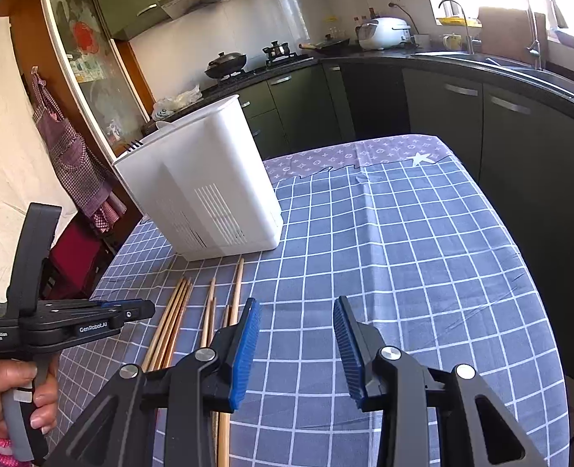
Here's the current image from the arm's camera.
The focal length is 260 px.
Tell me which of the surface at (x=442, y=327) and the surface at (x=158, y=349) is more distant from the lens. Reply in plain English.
The surface at (x=158, y=349) is more distant.
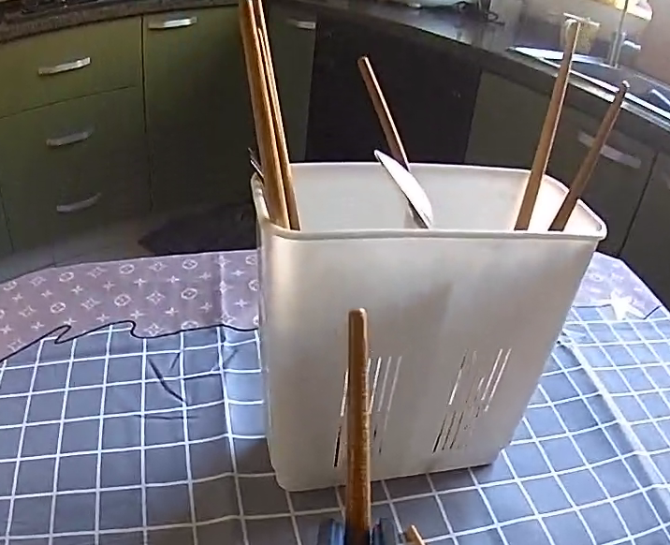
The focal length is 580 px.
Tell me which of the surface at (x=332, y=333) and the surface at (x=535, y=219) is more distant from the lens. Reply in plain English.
The surface at (x=535, y=219) is more distant.
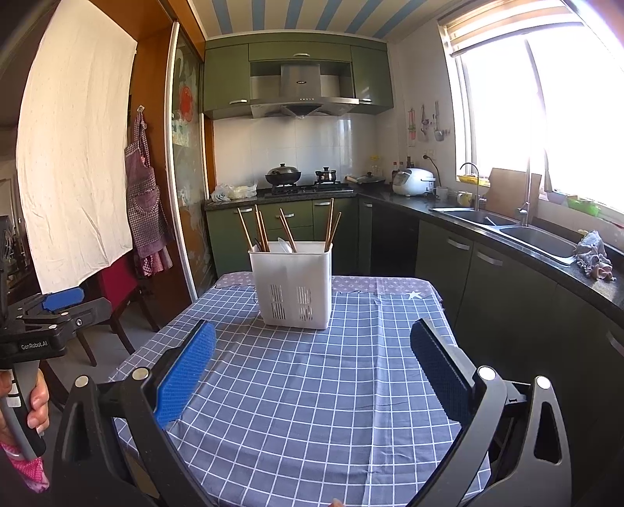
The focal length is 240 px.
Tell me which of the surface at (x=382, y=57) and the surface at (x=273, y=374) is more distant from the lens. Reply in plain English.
The surface at (x=382, y=57) is more distant.
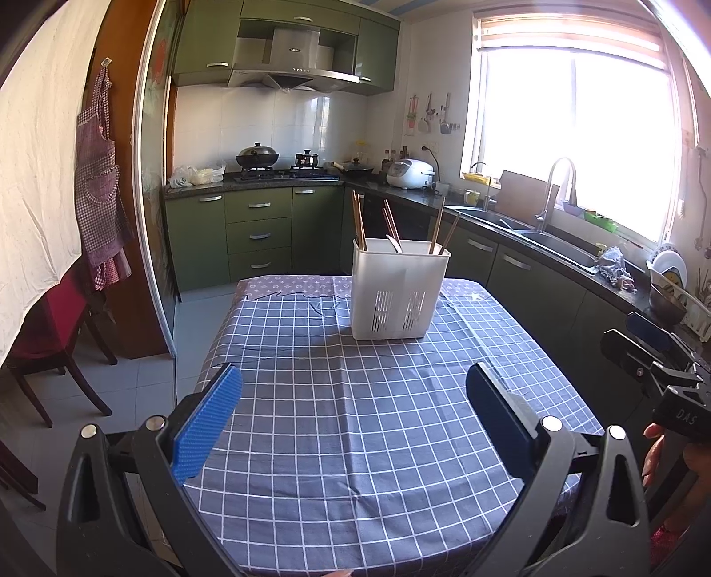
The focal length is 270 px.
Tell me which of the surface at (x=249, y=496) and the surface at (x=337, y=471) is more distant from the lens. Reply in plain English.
The surface at (x=337, y=471) is more distant.
